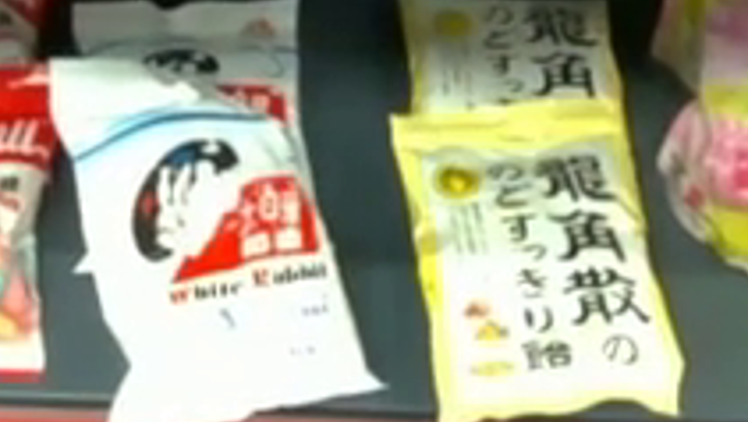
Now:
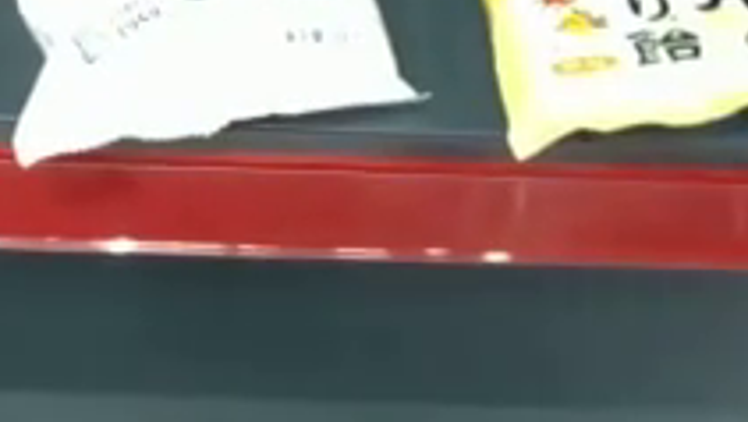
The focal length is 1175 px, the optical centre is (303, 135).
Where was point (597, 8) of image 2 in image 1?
[503, 321]
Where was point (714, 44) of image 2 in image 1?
[580, 352]
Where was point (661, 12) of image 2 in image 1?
[546, 325]
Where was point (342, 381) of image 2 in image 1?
out of view
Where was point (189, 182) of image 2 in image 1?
out of view
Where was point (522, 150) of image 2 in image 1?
out of view
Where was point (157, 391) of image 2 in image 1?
out of view
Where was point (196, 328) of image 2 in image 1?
out of view
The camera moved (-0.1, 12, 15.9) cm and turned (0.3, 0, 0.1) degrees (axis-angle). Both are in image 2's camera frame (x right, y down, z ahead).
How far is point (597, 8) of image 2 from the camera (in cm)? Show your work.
In image 1: (503, 321)
Lens distortion: small
Corrected for the turn = (503, 321) rotated by (-0.3, 0, -0.1) degrees = (503, 327)
Parallax in y = 327 − 8 = 319 px
Pixels from centre = 327 − 135 = 192 px
Depth = (focal length × move down − pixels from centre × move ahead) ÷ parallax = (1175 × 12 − 192 × 15.9) ÷ 319 = (14100 − 3052.8) ÷ 319 = 11047.2 ÷ 319 = 34.6 cm
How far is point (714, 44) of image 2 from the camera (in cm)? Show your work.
In image 1: (580, 352)
Lens distortion: small
Corrected for the turn = (580, 352) rotated by (-0.3, 0, -0.1) degrees = (581, 358)
Parallax in y = 358 − 44 = 314 px
Pixels from centre = 358 − 135 = 223 px
Depth = (focal length × move down − pixels from centre × move ahead) ÷ parallax = (1175 × 12 − 223 × 15.9) ÷ 314 = (14100 − 3545.7) ÷ 314 = 10554.3 ÷ 314 = 33.6 cm
